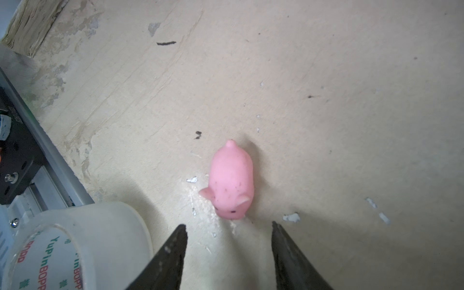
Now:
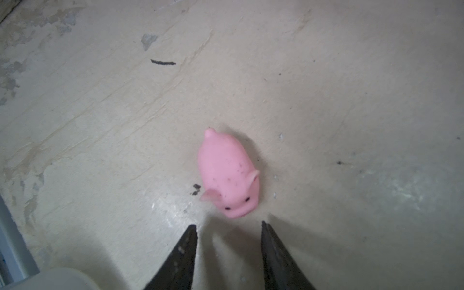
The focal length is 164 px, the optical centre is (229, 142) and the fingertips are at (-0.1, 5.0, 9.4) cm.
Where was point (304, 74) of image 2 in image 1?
[280, 29]
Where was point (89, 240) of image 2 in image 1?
[127, 181]
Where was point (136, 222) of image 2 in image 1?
[157, 164]
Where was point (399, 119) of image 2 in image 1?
[362, 52]
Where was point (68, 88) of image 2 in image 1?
[99, 77]
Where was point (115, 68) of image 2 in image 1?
[131, 55]
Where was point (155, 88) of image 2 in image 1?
[162, 65]
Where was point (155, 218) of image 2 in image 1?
[170, 160]
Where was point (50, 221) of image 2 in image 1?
[99, 172]
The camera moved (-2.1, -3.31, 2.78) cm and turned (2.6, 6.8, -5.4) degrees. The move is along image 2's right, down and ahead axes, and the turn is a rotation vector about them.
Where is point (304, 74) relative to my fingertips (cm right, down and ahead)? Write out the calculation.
Match in image 1: (280, 29)
Lens distortion: small
Corrected for the turn = (280, 29) rotated by (-2.6, -6.8, 5.4) degrees = (268, 47)
Disparity in x = 268 - 304 = -36 px
Pixels from centre = 268 - 229 = 39 px
Depth = (focal length × move right - pixels from centre × move ahead) / disparity = (164 × (-2.1) - 39 × 2.78) / (-36) = (-344.4 - 108.42) / (-36) = -452.82 / (-36) = 12.6 cm
Right of the camera ≈ 5.8 cm
Down from the camera ≈ -5.0 cm
Offset = (right, down, depth) - fingertips = (5.8, -5.0, 12.6) - (-0.1, 5.0, 9.4) = (5.9, -10.0, 3.2) cm
If I closed now, would that point be between the fingertips? no
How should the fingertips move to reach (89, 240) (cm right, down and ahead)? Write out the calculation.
Match in image 1: (127, 181)
Lens distortion: small
Corrected for the turn = (127, 181) rotated by (-2.6, -6.8, 5.4) degrees = (92, 181)
Disparity in y = 181 - 240 = -59 px
Pixels from centre = 181 - 142 = 39 px
Depth = (focal length × move down - pixels from centre × move ahead) / disparity = (164 × (-3.31) - 39 × 2.78) / (-59) = (-542.84 - 108.42) / (-59) = -651.26 / (-59) = 11.0 cm
Right of the camera ≈ -9.4 cm
Down from the camera ≈ 6.2 cm
Offset = (right, down, depth) - fingertips = (-9.4, 6.2, 11.0) - (-0.1, 5.0, 9.4) = (-9.3, 1.2, 1.6) cm
If I closed now, would that point be between the fingertips? no
